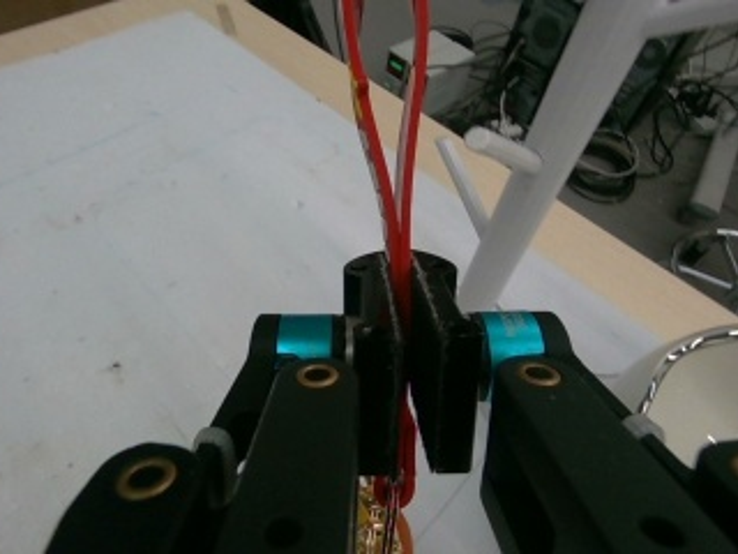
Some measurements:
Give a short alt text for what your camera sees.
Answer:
Robot gripper holding a red strap
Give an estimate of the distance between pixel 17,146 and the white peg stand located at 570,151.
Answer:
The distance is about 364 mm.
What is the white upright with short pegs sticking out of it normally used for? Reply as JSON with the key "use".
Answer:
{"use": "hanging things on its pegs"}
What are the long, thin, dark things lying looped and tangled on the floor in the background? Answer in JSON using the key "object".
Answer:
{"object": "cables"}
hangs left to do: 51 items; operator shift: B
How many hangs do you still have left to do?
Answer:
51 items
